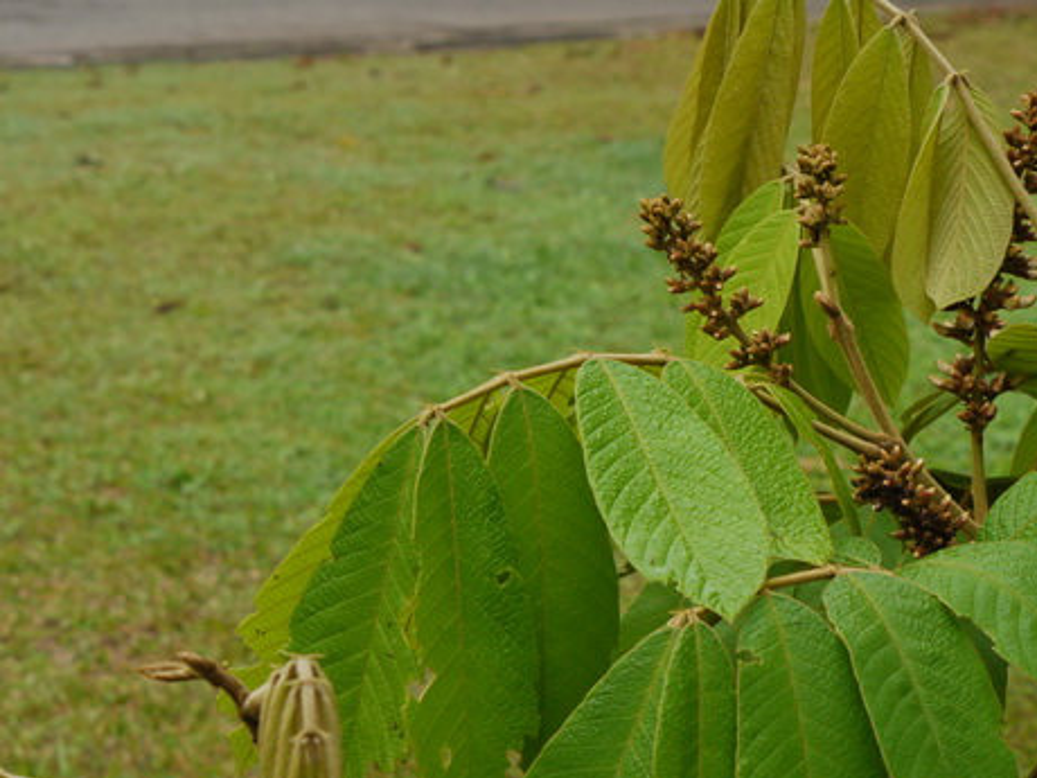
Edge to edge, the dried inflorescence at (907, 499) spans 2.2 centimetres.
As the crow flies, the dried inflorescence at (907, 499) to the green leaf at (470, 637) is 18.2 centimetres.
